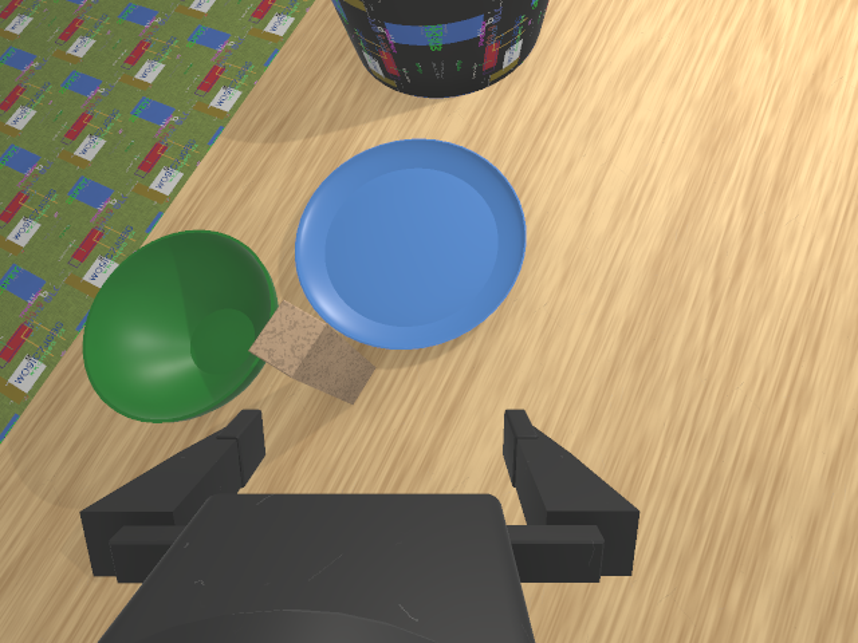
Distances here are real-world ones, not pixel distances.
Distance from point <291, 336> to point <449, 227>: 8 inches
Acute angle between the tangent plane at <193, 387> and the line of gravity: 48 degrees
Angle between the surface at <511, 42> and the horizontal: 82 degrees
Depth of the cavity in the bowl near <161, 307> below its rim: 3 inches
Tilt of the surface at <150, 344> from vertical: 43 degrees
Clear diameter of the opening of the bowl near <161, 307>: 6 inches
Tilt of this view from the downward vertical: 19 degrees
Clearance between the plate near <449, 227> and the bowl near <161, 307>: 1 inch
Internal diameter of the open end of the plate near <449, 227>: 9 inches
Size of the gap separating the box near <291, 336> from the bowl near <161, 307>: 1 inch
